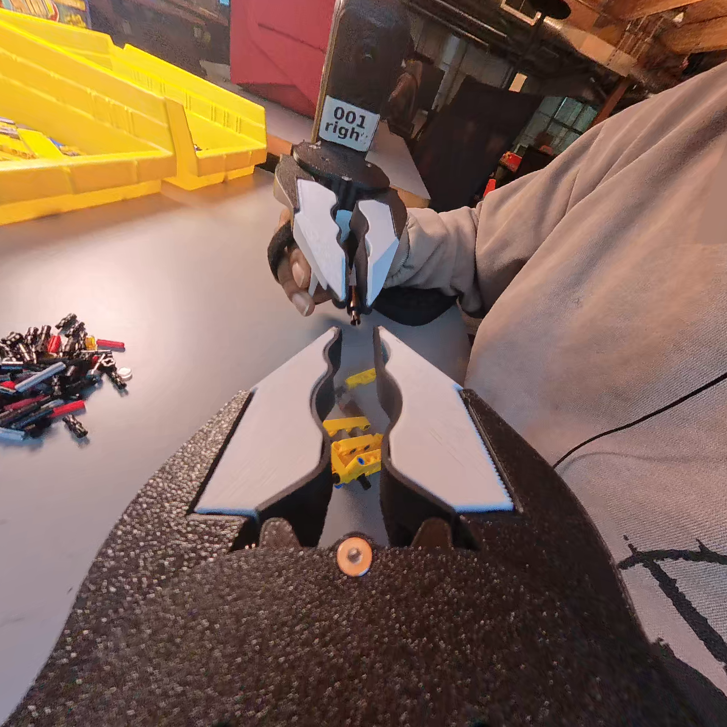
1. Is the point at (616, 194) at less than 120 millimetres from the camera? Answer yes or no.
no
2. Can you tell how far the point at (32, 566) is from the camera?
~131 millimetres
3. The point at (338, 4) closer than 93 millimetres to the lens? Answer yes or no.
no
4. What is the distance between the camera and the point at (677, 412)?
~154 millimetres
